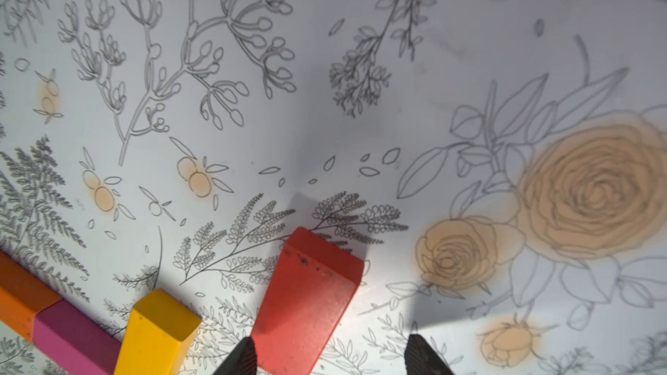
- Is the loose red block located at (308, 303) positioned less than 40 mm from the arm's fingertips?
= yes
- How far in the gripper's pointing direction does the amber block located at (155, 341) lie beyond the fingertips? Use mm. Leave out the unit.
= 18
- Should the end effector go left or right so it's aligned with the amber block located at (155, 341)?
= left
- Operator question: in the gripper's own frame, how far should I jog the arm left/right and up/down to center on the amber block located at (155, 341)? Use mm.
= 85 to the left, 21 down
